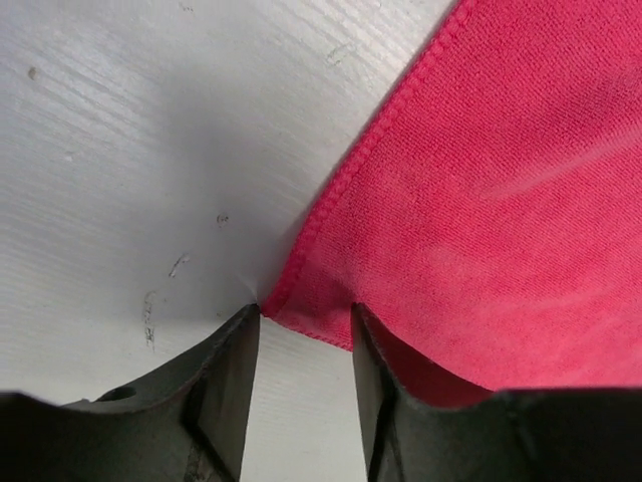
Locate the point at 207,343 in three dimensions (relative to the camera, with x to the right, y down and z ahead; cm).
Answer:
(-3.2, 2.6, 10.3)

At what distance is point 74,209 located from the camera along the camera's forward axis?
0.117m

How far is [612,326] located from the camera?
0.683ft

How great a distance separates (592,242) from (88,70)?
0.199m

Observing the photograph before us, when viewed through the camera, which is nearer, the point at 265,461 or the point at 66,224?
the point at 66,224

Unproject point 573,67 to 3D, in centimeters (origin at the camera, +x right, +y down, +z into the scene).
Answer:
(8.2, -5.9, 12.8)

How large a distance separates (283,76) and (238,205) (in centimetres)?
4.2

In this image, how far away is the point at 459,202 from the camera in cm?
14.5

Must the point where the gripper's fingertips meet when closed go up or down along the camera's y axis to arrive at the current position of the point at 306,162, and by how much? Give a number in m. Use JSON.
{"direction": "up", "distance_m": 0.051}

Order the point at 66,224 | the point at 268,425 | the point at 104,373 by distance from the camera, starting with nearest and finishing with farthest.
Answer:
the point at 66,224 → the point at 104,373 → the point at 268,425

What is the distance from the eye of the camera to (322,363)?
0.568ft

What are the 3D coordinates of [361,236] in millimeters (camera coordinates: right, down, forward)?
(12, -3, 143)

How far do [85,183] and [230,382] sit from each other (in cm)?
7.2

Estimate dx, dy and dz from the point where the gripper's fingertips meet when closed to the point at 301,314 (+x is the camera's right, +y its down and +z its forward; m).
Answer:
(-0.002, 0.003, 0.007)

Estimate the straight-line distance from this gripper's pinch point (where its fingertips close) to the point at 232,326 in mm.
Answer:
37

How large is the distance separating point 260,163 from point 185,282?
51 millimetres

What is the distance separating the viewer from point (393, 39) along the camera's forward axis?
113 millimetres

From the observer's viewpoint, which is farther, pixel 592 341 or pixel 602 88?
pixel 592 341

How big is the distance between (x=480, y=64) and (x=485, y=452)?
118 millimetres

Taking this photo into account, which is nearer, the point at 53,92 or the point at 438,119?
the point at 53,92

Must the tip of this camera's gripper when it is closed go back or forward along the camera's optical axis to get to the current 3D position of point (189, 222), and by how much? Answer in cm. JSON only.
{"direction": "back", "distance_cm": 2.2}

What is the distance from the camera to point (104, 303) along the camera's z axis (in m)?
0.134

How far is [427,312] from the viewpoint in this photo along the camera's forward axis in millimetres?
171

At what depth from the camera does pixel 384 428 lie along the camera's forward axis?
68 mm

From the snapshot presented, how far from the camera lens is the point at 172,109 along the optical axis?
0.109 meters

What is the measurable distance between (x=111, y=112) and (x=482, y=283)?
15.1 cm

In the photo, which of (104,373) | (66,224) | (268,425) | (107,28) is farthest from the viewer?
(268,425)
